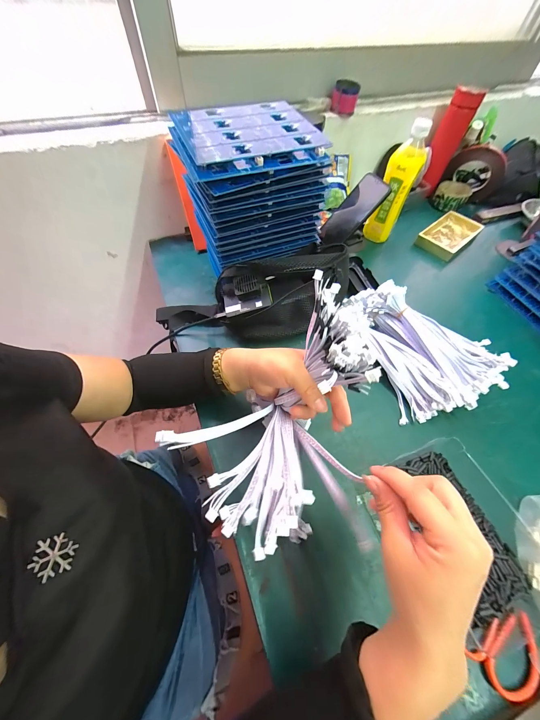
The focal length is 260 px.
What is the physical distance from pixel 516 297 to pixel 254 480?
0.65 meters

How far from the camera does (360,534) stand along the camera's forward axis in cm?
31.9

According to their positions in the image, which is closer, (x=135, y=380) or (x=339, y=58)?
(x=135, y=380)

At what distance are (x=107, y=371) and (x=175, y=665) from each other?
0.39 metres

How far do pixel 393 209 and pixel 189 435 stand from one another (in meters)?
0.62

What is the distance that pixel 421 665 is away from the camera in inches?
6.56

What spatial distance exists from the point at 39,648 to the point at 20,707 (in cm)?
2.1

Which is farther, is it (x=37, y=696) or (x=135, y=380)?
(x=135, y=380)

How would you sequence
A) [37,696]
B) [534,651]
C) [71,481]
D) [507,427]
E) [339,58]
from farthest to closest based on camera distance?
[339,58] > [507,427] > [534,651] > [71,481] > [37,696]

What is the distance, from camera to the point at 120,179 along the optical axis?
1.666 feet

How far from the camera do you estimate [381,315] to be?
1.491ft

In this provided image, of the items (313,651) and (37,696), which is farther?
(313,651)

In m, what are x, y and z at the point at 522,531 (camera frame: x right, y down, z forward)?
(0.305, 0.208, 0.313)

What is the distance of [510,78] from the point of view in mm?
720

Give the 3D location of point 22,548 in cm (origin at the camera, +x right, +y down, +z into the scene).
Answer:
(-16.6, 12.6, 17.4)

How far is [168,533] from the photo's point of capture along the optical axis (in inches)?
15.41

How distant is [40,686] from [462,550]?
259 mm

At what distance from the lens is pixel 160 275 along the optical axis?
0.56 metres

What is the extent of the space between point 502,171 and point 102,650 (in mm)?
1101

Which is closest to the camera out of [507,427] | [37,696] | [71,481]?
[37,696]

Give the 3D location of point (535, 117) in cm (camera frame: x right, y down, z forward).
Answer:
(78.8, -71.9, 76.9)

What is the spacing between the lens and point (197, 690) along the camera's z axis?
35.1 centimetres

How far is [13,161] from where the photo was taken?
1.414 ft
